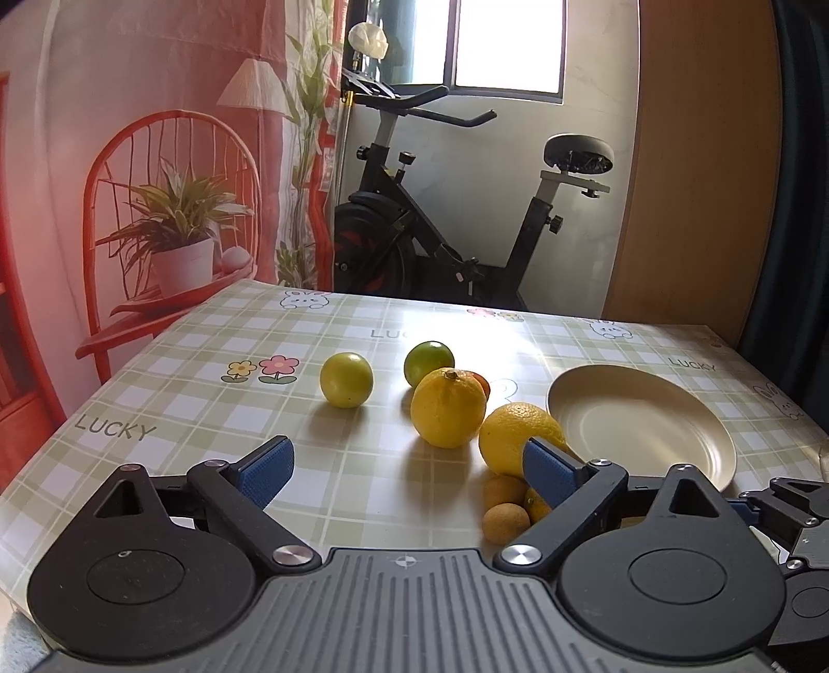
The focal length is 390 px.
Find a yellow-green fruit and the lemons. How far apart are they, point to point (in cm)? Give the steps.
Yellow-green fruit: at (346, 379), depth ≈ 31.3 cm
Lemons: at (448, 408), depth ≈ 26.3 cm
Difference in the image plane ≈ 7.9 cm
Depth difference = 31.3 − 26.3 = 5.0 cm
Total distance = √(difference in the image plane² + depth difference²) = √(7.9² + 5.0²) = 9.3 cm
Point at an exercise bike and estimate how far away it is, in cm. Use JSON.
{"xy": [423, 228], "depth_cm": 121.3}
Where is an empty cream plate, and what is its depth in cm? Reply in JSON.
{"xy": [638, 420], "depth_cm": 32.9}
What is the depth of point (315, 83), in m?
0.856
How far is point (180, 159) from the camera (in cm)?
53.2
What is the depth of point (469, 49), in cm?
125.0
